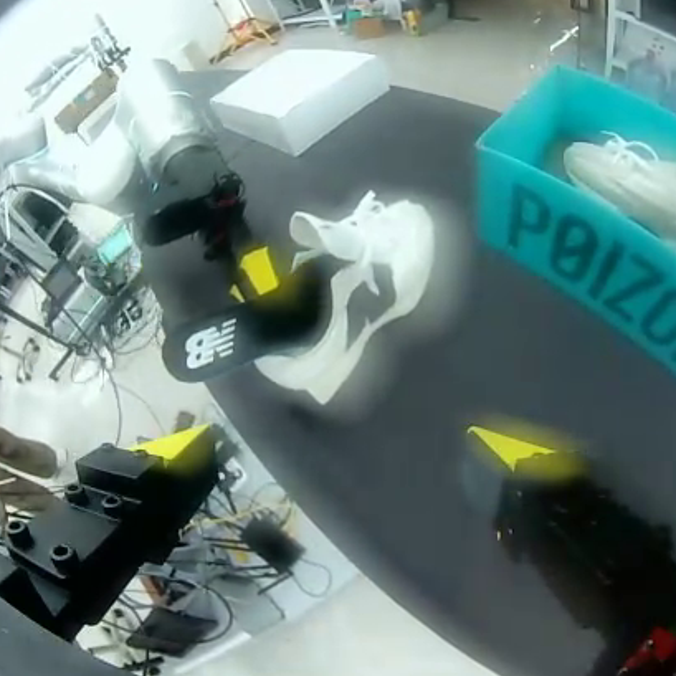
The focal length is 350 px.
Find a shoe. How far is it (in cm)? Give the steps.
Location: (382, 237)
Edge pixels: (322, 403), (373, 193)
Size in the image = sqrt((373 - 322)**2 + (403 - 193)**2) = 216 px
Actual size ~ 25.4 cm
Depth = focal length * actual size / size in the image = 350 * 25.4 / 216 = 41.2 cm
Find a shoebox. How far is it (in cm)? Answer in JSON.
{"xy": [306, 91], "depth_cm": 60.3}
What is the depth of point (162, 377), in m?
1.499
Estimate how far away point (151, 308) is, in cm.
175.1
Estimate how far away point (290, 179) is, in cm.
62.7
